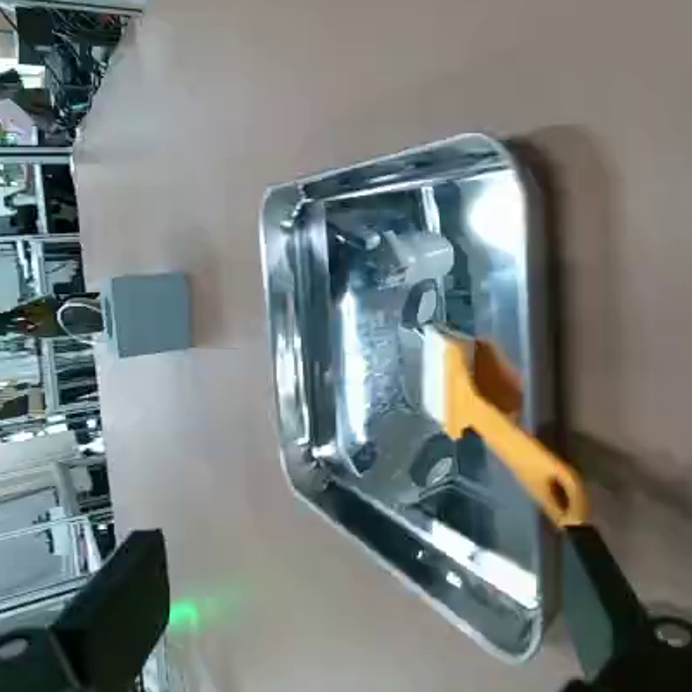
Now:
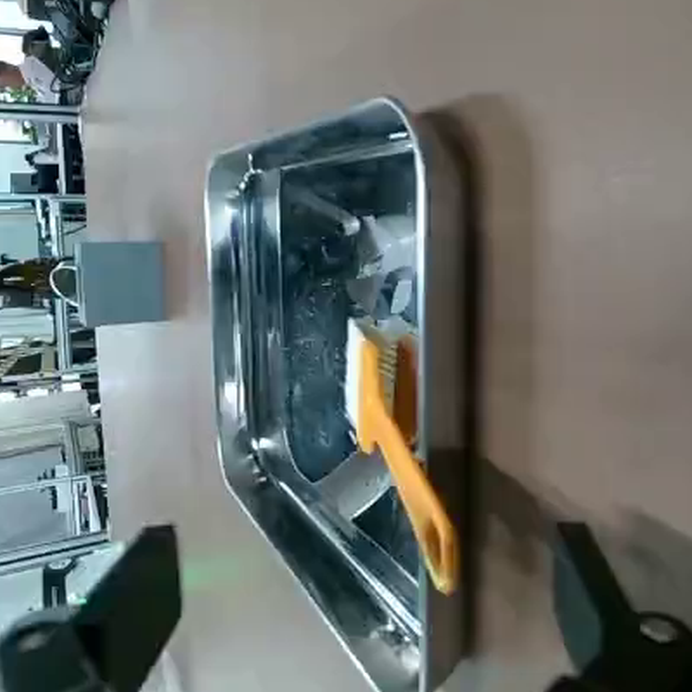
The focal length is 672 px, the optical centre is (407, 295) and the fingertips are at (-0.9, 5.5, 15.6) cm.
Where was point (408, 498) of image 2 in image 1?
[517, 465]
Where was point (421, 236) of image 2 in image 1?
[520, 244]
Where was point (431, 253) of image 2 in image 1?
[528, 258]
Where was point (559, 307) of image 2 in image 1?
[646, 297]
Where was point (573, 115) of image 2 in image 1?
[651, 141]
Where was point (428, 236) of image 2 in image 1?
[526, 244]
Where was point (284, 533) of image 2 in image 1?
[356, 525]
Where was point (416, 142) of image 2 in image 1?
[509, 164]
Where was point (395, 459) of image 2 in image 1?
[498, 434]
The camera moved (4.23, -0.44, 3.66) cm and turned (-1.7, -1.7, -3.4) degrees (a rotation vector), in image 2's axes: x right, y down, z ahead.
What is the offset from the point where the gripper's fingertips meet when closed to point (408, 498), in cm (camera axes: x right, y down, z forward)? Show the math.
In image 1: (517, 465)
Lens distortion: small
Without the rotation = (517, 465) rotated by (1.7, 1.7, 3.4) degrees = (527, 452)
Disparity in x = 527 - 408 = 119 px
Pixels from centre = 527 - 407 = 120 px
Depth = (focal length * move right - pixels from centre * move ahead) / disparity = (672 * 4.23 - 120 * 3.66) / 119 = (2842.56 - 439.2) / 119 = 2403.36 / 119 = 20.2 cm
Right of the camera = (x - centre x) * depth / focal length = (408 - 407) * 20.2 / 672 = 0.0 cm
Down from the camera = (y - centre y) * depth / focal length = (498 - 295) * 20.2 / 672 = 6.1 cm
From the fingertips = (right, down, depth) - fingertips = (0.0, 6.1, 20.2) - (-0.9, 5.5, 15.6) = (0.9, 0.6, 4.6) cm
Between the fingers? no
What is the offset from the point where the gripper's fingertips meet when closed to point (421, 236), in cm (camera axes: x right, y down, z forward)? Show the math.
In image 1: (520, 244)
Lens distortion: small
Without the rotation = (520, 244) rotated by (1.7, 1.7, 3.4) degrees = (544, 231)
Disparity in x = 544 - 421 = 123 px
Pixels from centre = 544 - 407 = 137 px
Depth = (focal length * move right - pixels from centre * move ahead) / disparity = (672 * 4.23 - 137 * 3.66) / 123 = (2842.56 - 501.42) / 123 = 2341.14 / 123 = 19.0 cm
Right of the camera = (x - centre x) * depth / focal length = (421 - 407) * 19.0 / 672 = 0.4 cm
Down from the camera = (y - centre y) * depth / focal length = (236 - 295) * 19.0 / 672 = -1.7 cm
From the fingertips = (right, down, depth) - fingertips = (0.4, -1.7, 19.0) - (-0.9, 5.5, 15.6) = (1.3, -7.2, 3.4) cm
Between the fingers? no
